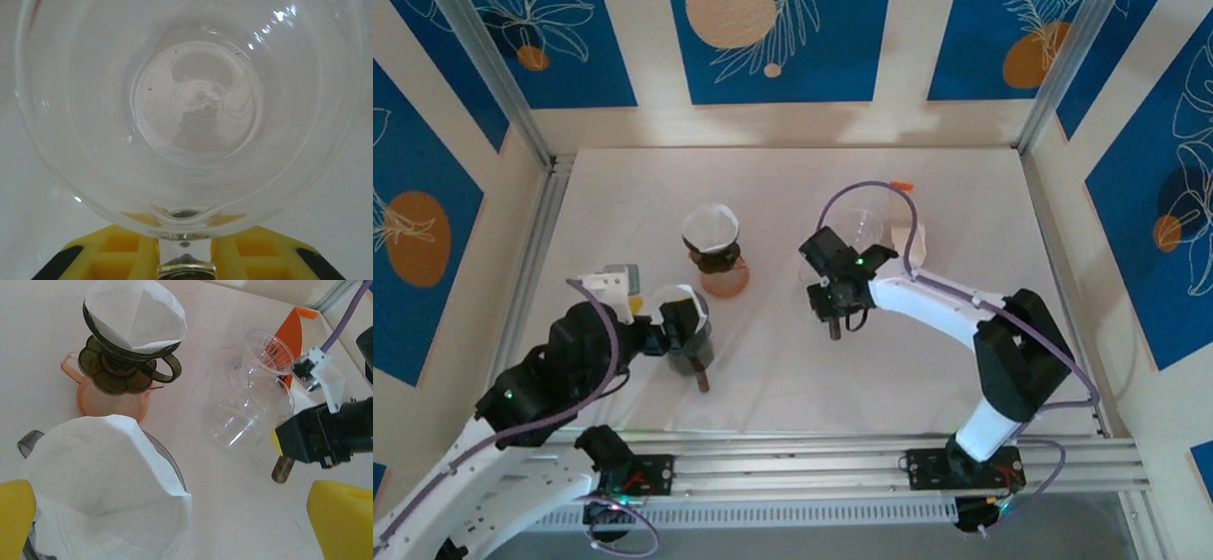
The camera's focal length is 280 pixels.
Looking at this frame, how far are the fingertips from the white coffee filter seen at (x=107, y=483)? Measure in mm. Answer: approx. 117 mm
